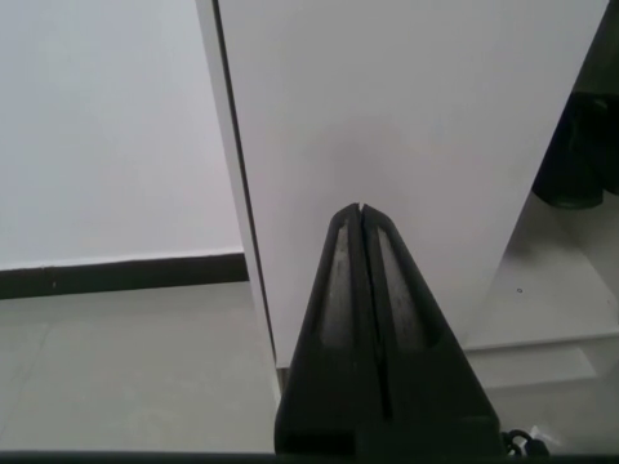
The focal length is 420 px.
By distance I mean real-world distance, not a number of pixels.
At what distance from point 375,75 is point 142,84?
424 millimetres

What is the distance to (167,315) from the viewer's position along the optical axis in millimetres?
817

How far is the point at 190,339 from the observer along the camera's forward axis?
782 millimetres

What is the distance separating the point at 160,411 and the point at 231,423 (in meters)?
0.119

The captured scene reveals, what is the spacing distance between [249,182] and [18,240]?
64.1 cm

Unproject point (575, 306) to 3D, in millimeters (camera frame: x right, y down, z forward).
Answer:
(410, 114, 634)

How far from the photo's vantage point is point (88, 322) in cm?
81.2

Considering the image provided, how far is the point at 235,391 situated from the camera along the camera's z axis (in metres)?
0.712

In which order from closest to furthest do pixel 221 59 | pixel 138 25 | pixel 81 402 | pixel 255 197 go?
pixel 221 59 → pixel 255 197 → pixel 138 25 → pixel 81 402

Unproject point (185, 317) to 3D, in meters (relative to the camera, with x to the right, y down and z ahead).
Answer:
(-0.236, 0.163, 0.811)

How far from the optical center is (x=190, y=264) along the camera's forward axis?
2.719 feet

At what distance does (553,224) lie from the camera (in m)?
0.751

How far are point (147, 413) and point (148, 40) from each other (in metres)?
0.561

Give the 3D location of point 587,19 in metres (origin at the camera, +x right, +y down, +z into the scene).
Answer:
(0.189, -0.144, 0.281)

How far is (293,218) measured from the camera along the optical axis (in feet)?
1.214

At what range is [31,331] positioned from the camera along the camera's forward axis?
2.630ft

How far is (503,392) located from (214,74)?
0.683 m

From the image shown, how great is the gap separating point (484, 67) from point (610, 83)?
18.87 inches

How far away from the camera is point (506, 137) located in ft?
1.114

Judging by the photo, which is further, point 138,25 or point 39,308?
point 39,308

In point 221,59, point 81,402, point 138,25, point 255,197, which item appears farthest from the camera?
point 81,402

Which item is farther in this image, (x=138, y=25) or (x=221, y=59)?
(x=138, y=25)
